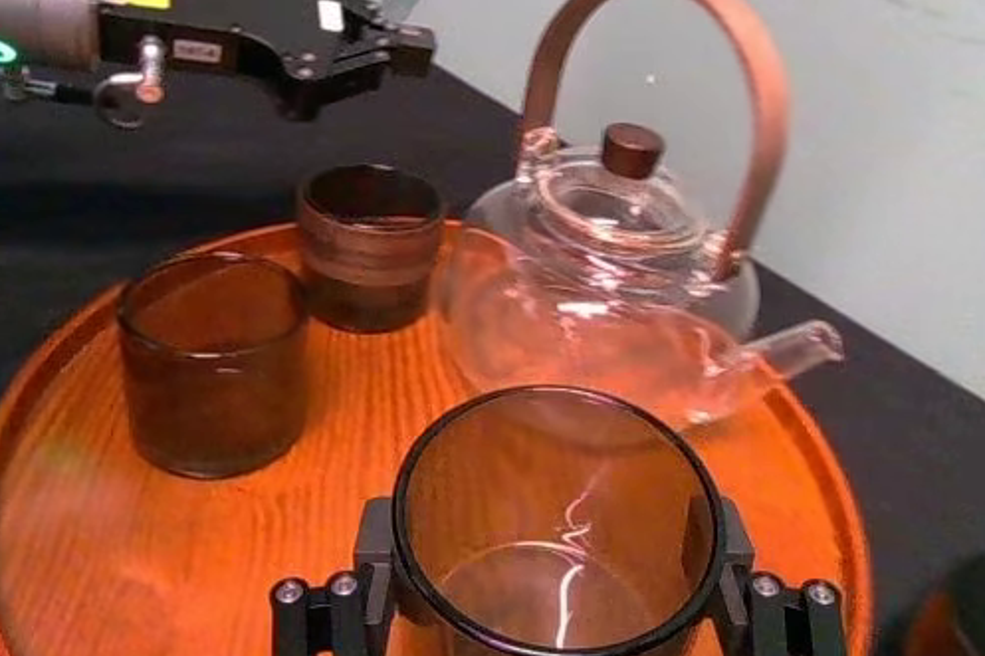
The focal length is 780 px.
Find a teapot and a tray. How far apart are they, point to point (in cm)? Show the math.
Teapot: at (585, 276), depth ≈ 31.8 cm
Tray: at (123, 575), depth ≈ 25.1 cm
Gap in the image plane ≈ 18.3 cm
Depth gap = 31.8 − 25.1 = 6.7 cm
Total distance = √(gap in the image plane² + depth gap²) = √(18.3² + 6.7²) = 19.5 cm
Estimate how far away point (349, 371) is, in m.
0.36
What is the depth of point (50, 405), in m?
0.31
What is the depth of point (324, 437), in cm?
32.1
